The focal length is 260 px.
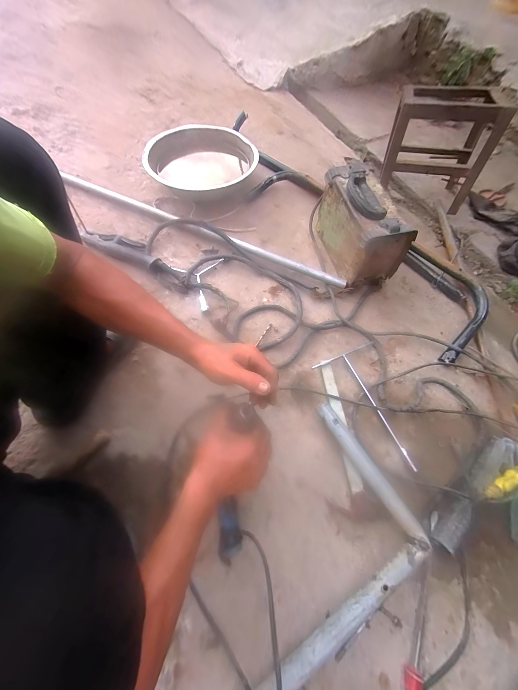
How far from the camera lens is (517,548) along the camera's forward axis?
19.59 inches

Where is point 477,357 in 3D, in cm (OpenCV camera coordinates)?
(54.1, 3.1, 62.5)

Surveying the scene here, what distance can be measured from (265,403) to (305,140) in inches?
49.19

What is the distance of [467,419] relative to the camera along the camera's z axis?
23.33 inches

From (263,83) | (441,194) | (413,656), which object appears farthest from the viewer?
(263,83)

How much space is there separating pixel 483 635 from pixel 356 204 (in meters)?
0.880

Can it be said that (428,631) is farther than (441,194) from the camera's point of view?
No

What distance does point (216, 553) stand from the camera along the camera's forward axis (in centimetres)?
48.0

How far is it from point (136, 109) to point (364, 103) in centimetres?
115.7

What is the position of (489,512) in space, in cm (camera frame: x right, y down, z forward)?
(47.0, 34.1, 52.1)

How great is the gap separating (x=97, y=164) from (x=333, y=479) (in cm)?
134.8

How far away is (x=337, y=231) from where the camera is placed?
726mm

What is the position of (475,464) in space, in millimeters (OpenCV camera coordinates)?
(463, 255, 545)

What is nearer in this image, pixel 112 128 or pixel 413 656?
pixel 413 656

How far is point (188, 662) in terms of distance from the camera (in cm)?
42.1

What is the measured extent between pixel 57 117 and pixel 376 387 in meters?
1.757

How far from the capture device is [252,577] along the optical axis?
0.463 meters

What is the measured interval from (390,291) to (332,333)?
239 mm

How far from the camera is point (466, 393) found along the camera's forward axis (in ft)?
2.082

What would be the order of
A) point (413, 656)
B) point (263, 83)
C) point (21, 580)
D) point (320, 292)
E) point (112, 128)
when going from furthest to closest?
point (263, 83) → point (112, 128) → point (320, 292) → point (413, 656) → point (21, 580)

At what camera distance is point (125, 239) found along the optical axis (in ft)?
2.585

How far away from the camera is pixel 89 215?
2.807 feet

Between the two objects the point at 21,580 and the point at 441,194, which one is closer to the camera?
the point at 21,580
